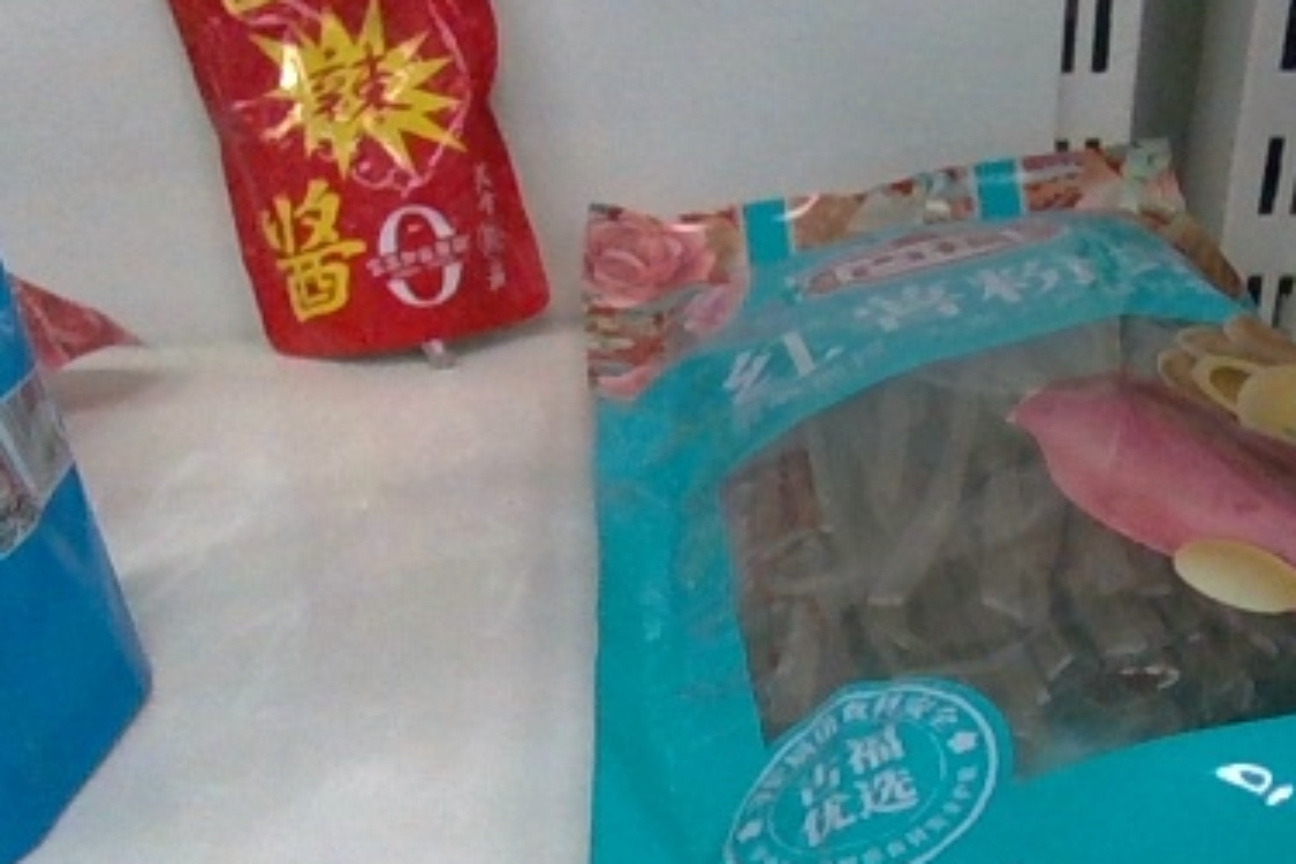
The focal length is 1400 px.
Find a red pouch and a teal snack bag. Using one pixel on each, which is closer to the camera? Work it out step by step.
Red pouch: at (340, 77), depth ≈ 42.0 cm
Teal snack bag: at (1156, 703), depth ≈ 19.9 cm
Comparison: 19.9 < 42.0
Closer to the camera: teal snack bag
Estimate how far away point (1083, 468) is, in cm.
25.0
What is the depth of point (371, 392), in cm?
42.5
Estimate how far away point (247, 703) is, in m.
0.28
